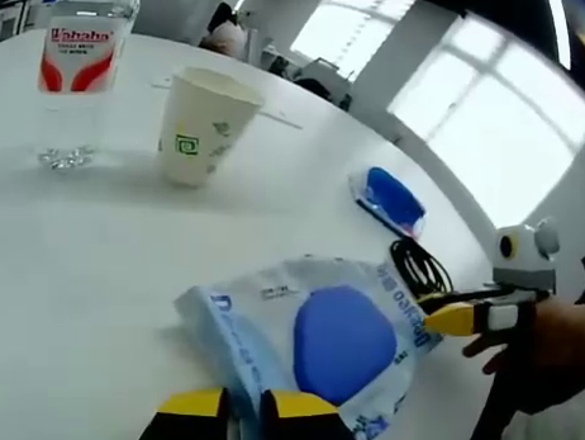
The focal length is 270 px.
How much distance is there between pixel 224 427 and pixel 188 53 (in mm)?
669

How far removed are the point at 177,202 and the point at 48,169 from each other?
0.11 meters

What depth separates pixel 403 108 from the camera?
102.54 inches

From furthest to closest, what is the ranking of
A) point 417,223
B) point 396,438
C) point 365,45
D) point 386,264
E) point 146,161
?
point 365,45
point 417,223
point 386,264
point 146,161
point 396,438

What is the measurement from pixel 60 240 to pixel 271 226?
15.7 centimetres

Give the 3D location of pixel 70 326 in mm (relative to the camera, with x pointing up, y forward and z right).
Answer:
(-48, 89, -106)

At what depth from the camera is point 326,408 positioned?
3.16 inches

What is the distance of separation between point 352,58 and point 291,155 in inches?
133.96

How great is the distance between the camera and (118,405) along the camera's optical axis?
0.257 feet

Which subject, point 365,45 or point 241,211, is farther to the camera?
point 365,45

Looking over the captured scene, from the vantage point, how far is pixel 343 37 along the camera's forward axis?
300.0 centimetres

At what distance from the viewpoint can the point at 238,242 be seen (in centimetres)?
18.7

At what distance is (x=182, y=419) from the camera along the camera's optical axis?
66mm

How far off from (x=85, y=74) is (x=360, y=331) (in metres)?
0.25

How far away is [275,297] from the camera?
154 mm

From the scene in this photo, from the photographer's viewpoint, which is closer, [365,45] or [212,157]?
[212,157]

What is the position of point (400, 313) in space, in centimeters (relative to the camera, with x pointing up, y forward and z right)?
(-8.3, 22.5, 10.3)

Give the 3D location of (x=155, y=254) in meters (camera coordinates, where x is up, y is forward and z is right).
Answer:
(-0.019, 0.144, -0.081)

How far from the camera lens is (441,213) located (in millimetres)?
632

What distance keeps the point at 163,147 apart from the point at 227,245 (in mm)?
88

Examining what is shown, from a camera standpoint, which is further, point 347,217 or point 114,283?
point 347,217

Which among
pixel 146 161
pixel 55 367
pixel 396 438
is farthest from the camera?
pixel 146 161

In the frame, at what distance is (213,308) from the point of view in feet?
0.37
